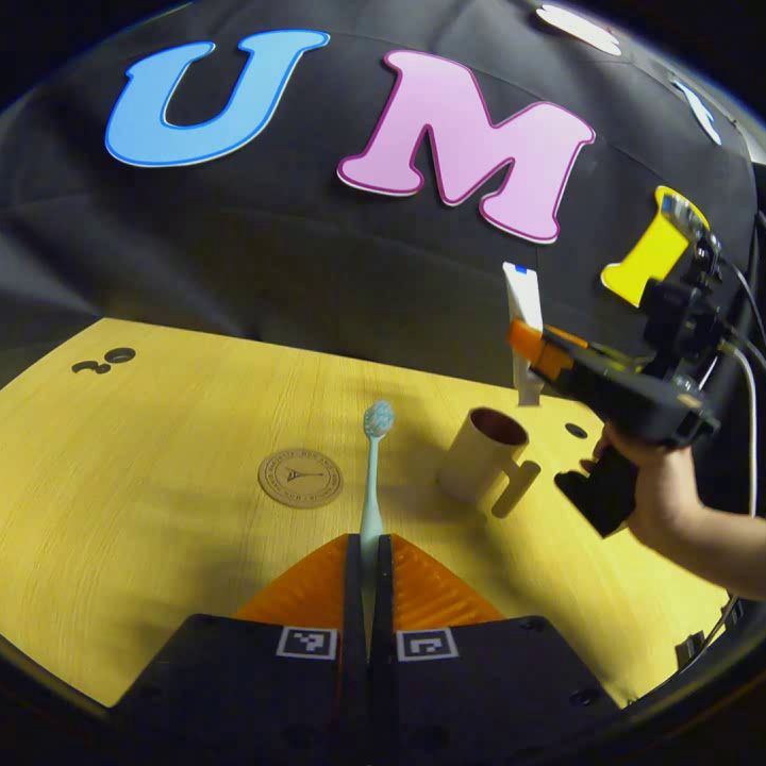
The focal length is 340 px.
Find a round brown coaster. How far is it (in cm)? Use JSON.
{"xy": [300, 478], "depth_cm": 32.8}
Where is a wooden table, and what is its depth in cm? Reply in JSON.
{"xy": [118, 489], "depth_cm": 24.2}
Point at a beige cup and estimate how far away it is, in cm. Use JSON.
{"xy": [482, 455], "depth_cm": 31.6}
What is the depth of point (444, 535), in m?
0.30
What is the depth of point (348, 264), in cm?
48.0
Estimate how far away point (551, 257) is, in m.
0.48
